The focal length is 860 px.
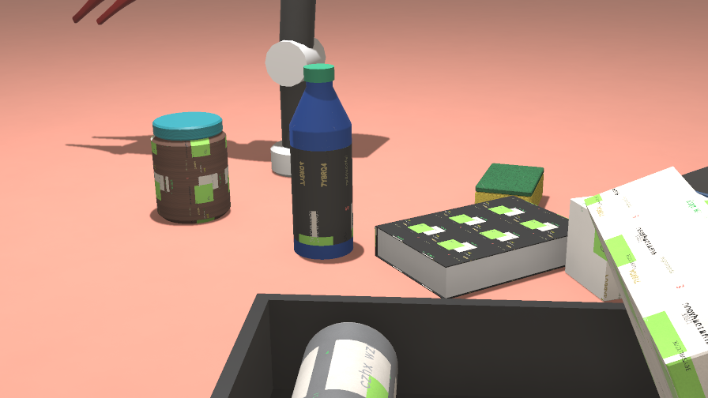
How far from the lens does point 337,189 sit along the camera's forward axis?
2.779ft

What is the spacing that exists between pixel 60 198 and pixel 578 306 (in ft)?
2.288

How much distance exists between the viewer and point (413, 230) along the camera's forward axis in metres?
0.848

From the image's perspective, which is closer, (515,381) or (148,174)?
(515,381)

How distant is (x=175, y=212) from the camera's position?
3.148ft

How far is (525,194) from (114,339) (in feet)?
1.531

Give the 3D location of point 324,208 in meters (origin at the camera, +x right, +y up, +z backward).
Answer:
(-0.029, -0.009, -0.848)

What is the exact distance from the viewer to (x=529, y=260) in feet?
2.680

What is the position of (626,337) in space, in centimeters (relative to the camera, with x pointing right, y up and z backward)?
(18.8, -9.6, -59.4)

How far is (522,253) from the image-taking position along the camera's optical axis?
810 millimetres

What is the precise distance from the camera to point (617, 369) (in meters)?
0.603

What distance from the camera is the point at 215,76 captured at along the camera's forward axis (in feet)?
5.848

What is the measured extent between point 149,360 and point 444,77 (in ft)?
3.863

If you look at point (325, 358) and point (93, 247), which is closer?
point (325, 358)

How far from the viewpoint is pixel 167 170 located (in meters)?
0.946

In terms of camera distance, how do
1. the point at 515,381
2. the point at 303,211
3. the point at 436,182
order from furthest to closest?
the point at 436,182
the point at 303,211
the point at 515,381

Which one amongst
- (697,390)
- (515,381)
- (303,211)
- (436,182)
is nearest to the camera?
(697,390)

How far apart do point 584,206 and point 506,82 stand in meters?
0.942

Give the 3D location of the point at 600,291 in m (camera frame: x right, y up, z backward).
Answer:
(0.220, -0.083, -0.770)

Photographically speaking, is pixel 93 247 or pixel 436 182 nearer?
pixel 93 247

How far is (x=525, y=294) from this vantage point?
0.783 m

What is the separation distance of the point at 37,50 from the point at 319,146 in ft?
5.084

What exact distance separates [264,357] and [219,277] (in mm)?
244
